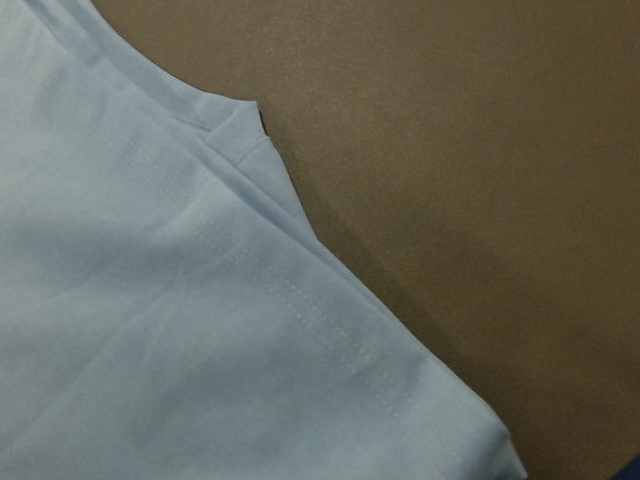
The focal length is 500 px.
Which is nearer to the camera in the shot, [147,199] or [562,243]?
[562,243]

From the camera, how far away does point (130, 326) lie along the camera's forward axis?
190 mm

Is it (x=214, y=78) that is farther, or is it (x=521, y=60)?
(x=214, y=78)

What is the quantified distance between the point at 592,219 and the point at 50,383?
7.99 inches

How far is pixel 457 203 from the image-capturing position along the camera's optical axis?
17.5 centimetres

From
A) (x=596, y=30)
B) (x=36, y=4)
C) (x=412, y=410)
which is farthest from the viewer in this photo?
(x=36, y=4)

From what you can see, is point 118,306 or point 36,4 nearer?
point 118,306

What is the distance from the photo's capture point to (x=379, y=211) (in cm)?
18.1

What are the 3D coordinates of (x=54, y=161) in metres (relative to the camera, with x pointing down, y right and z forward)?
(-0.035, -0.118, 0.222)

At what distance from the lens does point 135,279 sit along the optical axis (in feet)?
0.641

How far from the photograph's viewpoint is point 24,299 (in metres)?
0.205

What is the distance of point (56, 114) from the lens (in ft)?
0.756

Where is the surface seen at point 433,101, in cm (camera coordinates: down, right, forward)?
(-5.2, 4.3, 18.8)

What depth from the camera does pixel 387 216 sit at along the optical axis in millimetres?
179

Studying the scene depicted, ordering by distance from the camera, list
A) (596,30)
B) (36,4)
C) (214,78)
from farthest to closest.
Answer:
1. (36,4)
2. (214,78)
3. (596,30)

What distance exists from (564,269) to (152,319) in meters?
0.145

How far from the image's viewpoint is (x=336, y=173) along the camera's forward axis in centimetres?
18.9

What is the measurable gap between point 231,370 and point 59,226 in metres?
0.101

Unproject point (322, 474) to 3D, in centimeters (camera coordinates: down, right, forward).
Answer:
(7.4, 0.1, 15.8)

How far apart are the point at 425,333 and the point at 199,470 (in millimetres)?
88

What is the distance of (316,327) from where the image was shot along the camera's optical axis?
174 millimetres

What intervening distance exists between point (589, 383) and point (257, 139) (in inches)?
5.66

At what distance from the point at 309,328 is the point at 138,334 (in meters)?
0.066
